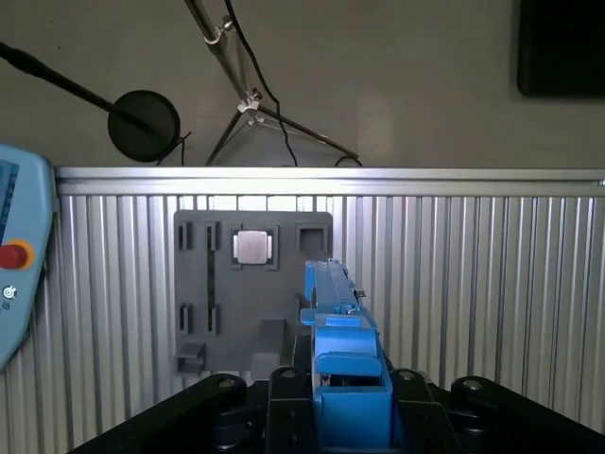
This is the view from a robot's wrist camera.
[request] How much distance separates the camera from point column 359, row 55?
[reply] About 1.293m.
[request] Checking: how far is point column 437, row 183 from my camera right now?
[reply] About 0.509m.
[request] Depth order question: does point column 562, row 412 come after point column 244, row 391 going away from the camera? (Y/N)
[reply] Y.
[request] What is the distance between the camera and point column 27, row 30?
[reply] About 1.249m.
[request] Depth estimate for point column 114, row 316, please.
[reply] About 0.489m.
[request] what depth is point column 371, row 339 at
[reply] About 0.118m.
